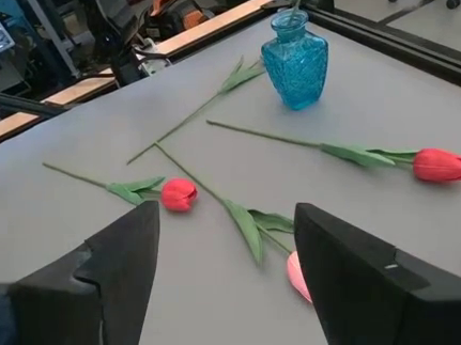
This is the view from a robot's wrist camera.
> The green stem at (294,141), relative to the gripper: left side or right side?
Easy: right.
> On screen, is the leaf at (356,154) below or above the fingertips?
The leaf at (356,154) appears above the fingertips in the photo.
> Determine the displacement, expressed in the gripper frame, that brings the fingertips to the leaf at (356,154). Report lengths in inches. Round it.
Using the gripper's own axes, the move from the fingertips to the leaf at (356,154) is 6 in to the right, 3 in down and 10 in forward.
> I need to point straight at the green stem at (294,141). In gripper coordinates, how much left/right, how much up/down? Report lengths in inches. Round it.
The gripper should go 5 in to the right and 3 in down.
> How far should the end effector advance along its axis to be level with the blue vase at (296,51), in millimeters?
356 mm more.
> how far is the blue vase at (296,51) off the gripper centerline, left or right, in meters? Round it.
Maybe 0.11 m to the right.
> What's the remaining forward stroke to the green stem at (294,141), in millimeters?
Still 332 mm.
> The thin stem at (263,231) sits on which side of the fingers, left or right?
That's right.
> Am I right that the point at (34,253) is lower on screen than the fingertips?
Yes.
